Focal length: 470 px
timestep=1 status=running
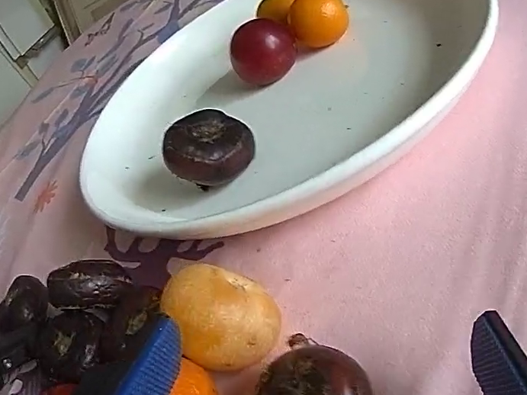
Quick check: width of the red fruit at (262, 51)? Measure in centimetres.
4.0 cm
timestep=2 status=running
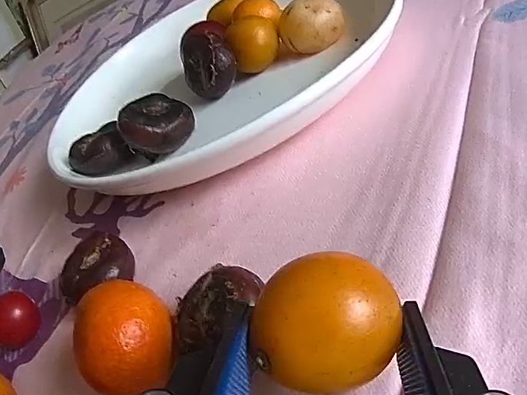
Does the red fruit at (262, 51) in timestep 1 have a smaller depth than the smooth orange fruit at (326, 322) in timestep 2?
Nope
